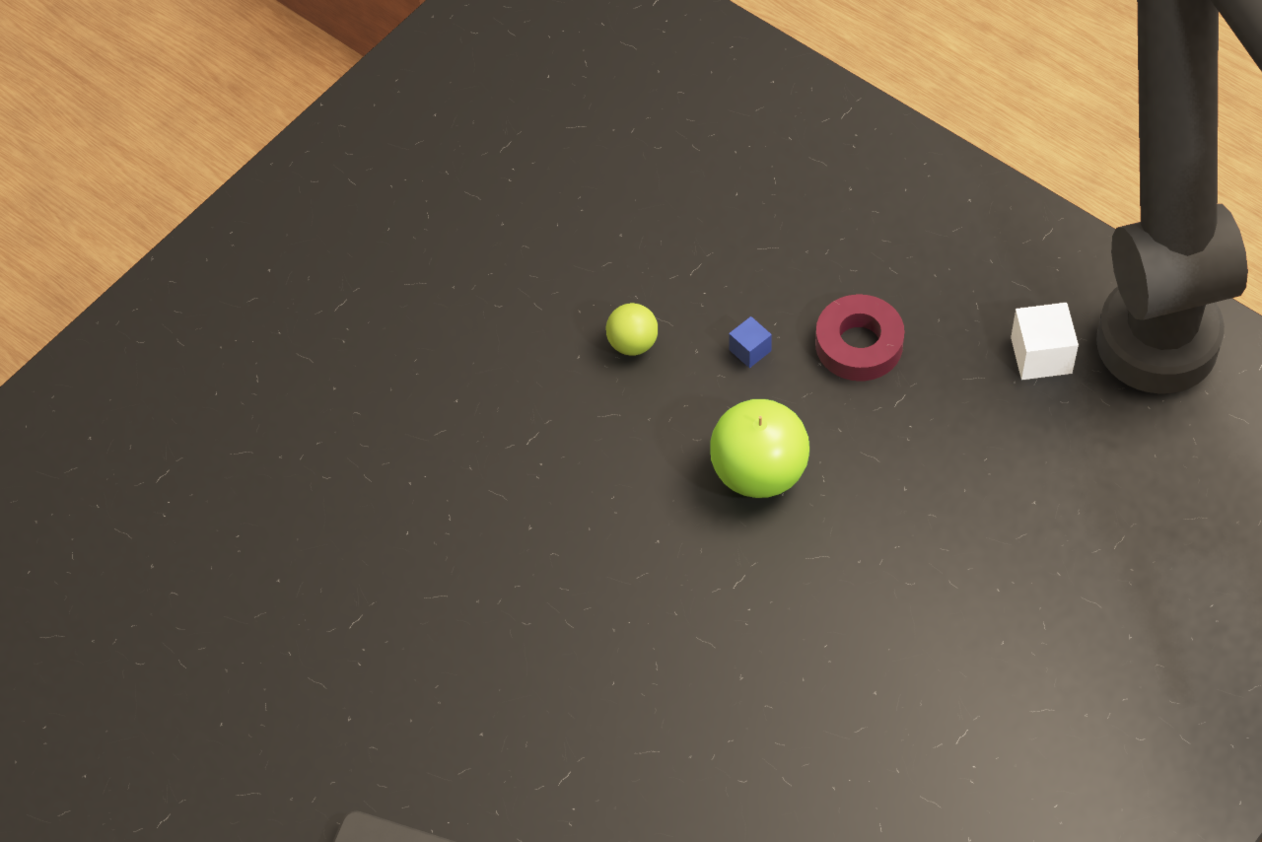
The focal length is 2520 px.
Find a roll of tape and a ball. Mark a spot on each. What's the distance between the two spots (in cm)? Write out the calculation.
Roll of tape: pixel (854, 357), depth ~ 191.3 cm
Ball: pixel (632, 329), depth ~ 191.2 cm
Difference in the image plane ~ 17.0 cm
Depth difference = 191.3 - 191.2 = 0.1 cm
Total distance = sqrt(difference in the image plane**2 + depth difference**2) = sqrt(17.0**2 + 0.1**2) = 17.0 cm
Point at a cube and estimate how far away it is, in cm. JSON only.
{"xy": [749, 342], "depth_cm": 191.8}
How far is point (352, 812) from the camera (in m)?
1.738
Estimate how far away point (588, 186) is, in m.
2.030
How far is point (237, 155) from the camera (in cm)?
317.0
